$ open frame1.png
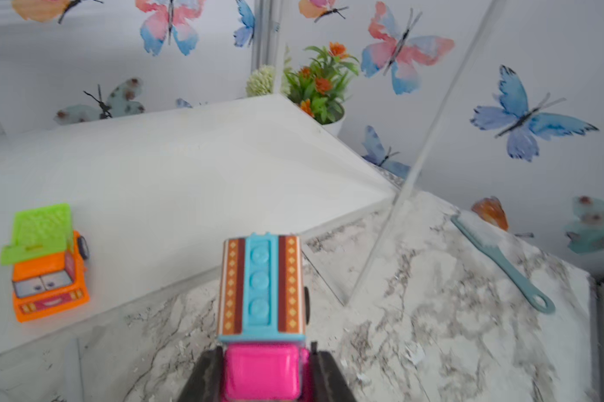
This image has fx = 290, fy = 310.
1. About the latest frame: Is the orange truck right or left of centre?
Left
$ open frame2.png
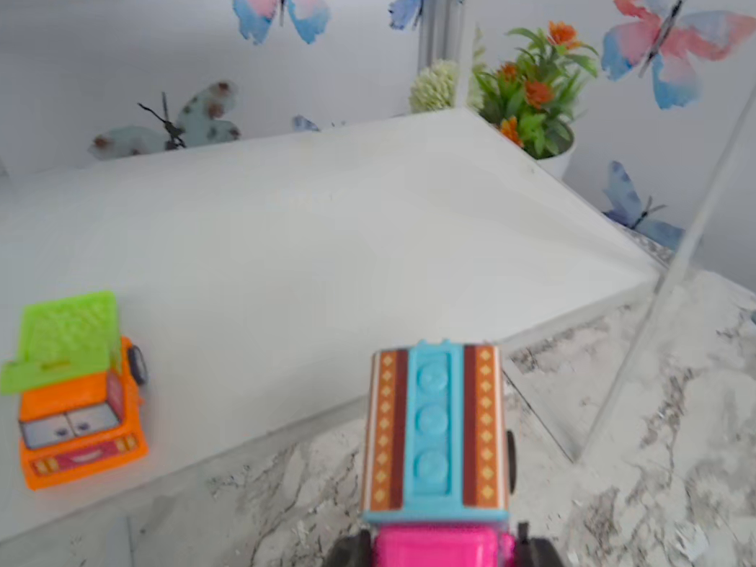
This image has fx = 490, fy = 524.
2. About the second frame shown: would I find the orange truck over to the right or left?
Left
